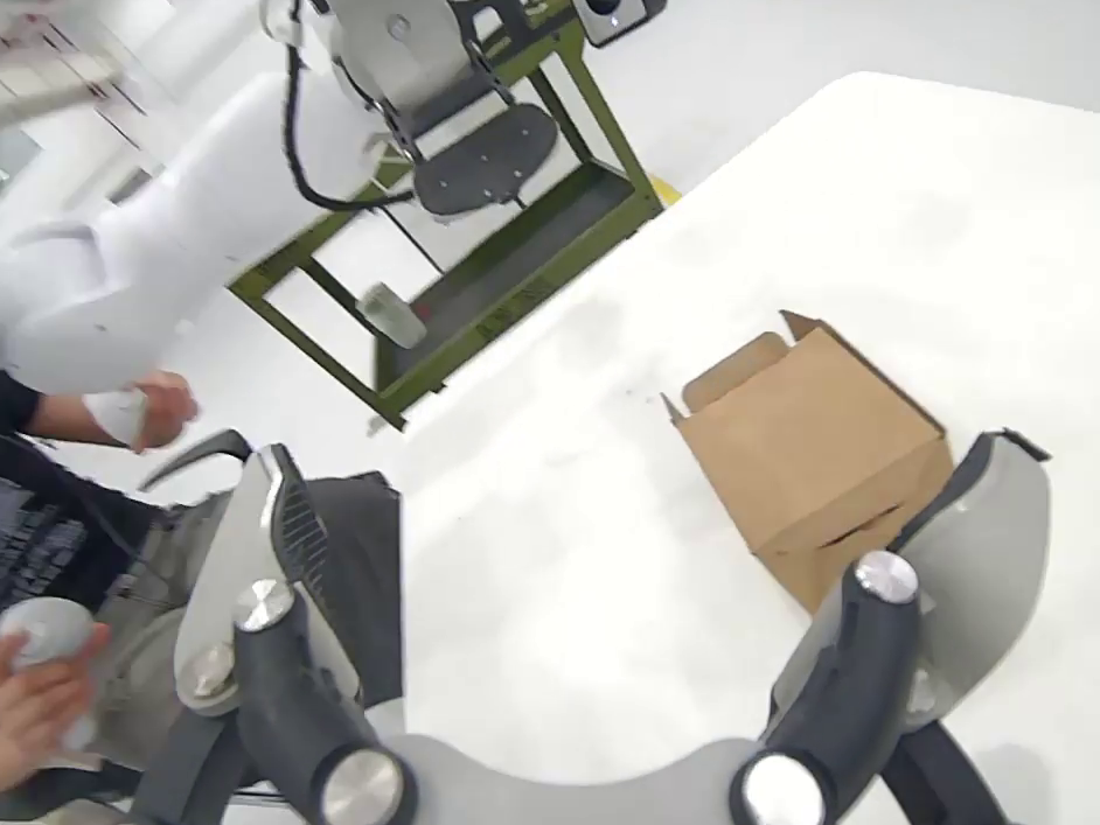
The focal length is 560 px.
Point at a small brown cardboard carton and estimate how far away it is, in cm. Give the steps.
Pixel: (816, 453)
Edge pixels: (730, 513), (883, 374)
Apparent size = √((883 − 730)² + (513 − 374)²) = 207 px
Real size ≈ 8.7 cm
Depth = focal length × real size / apparent size = 560 × 8.7 / 207 = 23.5 cm
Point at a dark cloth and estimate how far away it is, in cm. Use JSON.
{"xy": [37, 535], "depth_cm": 58.4}
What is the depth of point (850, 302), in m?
0.36
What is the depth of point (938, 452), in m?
0.21
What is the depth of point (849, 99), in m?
0.50
